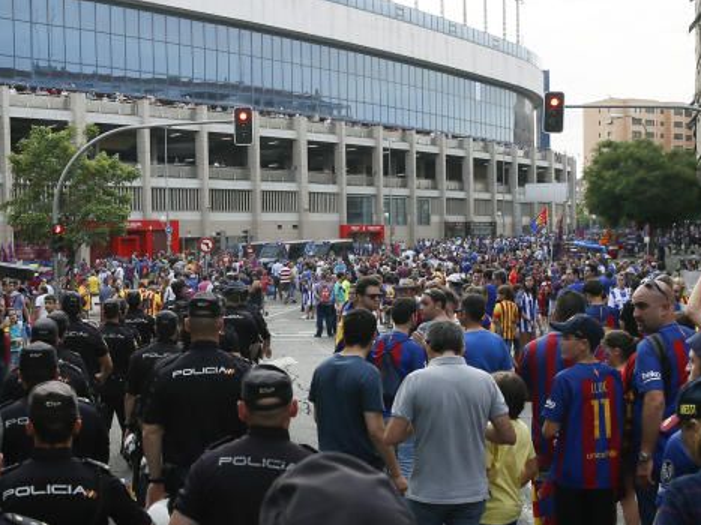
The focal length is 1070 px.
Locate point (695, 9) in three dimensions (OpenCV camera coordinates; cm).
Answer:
(2218, -1632, 7417)

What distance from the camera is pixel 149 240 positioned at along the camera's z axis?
221 feet

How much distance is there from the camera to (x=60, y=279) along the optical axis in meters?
32.6

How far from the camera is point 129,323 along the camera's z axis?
12473 mm

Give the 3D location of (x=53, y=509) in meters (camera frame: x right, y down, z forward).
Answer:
(-1.19, 0.99, 4.13)

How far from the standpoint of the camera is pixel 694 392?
3.94m

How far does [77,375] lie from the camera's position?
789 cm

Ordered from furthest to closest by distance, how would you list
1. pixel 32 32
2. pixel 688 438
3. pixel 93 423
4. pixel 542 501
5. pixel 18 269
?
1. pixel 32 32
2. pixel 18 269
3. pixel 542 501
4. pixel 93 423
5. pixel 688 438

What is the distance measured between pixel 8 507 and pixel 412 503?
241 centimetres

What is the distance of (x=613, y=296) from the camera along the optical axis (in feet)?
57.2

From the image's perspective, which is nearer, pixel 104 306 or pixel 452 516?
pixel 452 516

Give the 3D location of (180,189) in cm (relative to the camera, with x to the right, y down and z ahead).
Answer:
(-1155, -494, 7224)

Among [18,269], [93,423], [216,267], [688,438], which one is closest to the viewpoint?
[688,438]

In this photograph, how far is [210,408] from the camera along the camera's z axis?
20.0 ft

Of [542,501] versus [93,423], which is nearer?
[93,423]

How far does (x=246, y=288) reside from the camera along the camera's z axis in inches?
437

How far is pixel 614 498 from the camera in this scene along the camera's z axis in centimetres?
641

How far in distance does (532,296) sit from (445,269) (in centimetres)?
878

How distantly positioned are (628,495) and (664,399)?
0.78 m

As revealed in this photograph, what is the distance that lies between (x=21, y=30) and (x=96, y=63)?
585cm

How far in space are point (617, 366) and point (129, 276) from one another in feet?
126

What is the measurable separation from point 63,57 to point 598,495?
68342 mm

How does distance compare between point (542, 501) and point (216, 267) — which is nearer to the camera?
point (542, 501)
